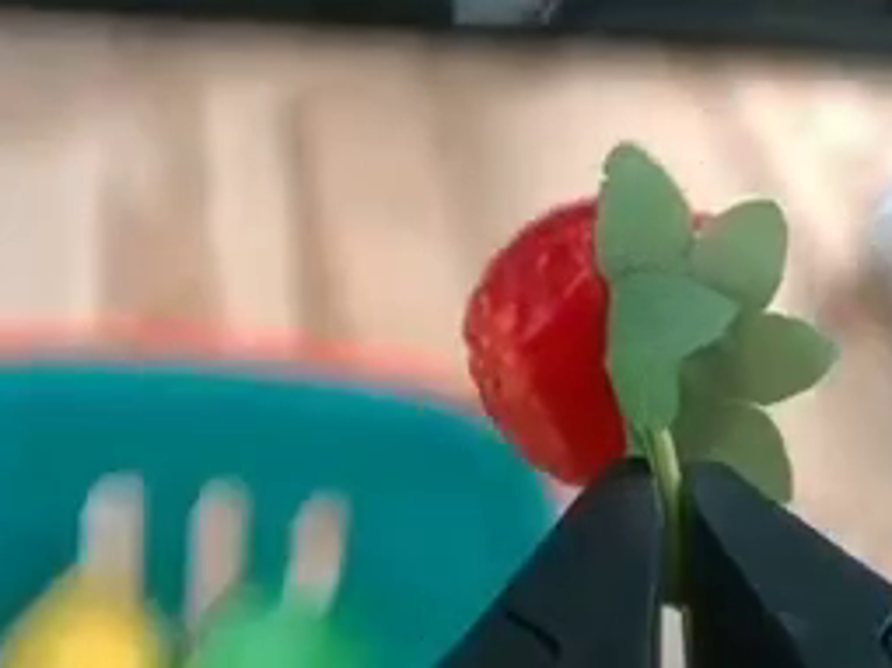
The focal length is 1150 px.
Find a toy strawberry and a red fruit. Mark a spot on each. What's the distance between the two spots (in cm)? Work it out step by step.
Toy strawberry: pixel (634, 354), depth ~ 11.9 cm
Red fruit: pixel (540, 295), depth ~ 13.1 cm
Difference in the image plane ~ 1.2 cm
Depth difference = 13.1 - 11.9 = 1.2 cm
Distance = sqrt(difference in the image plane**2 + depth difference**2) = sqrt(1.2**2 + 1.2**2) = 1.7 cm
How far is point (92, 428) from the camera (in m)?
0.275
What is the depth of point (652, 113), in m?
0.575
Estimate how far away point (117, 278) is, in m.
0.413
